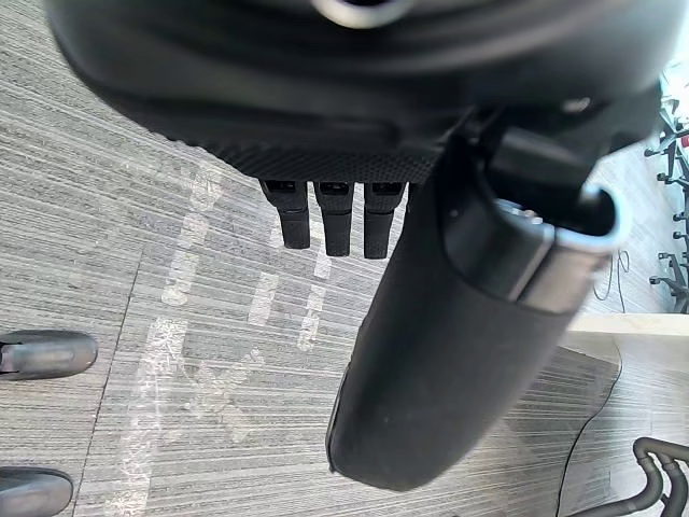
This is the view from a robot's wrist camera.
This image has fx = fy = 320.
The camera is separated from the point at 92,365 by 50.8 cm.
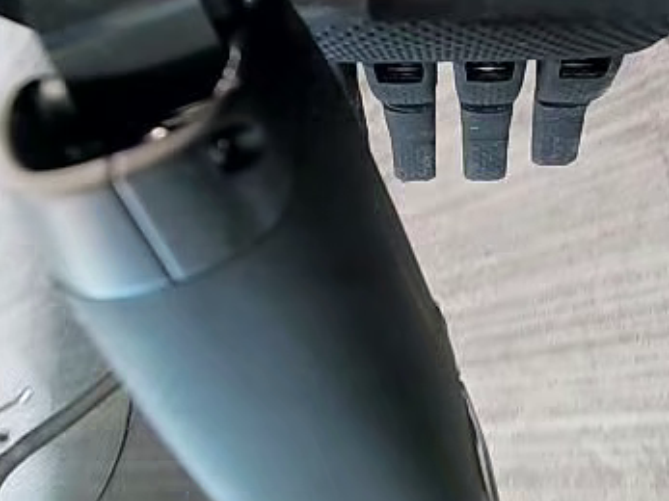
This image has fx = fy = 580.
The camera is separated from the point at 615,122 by 66.0 cm.
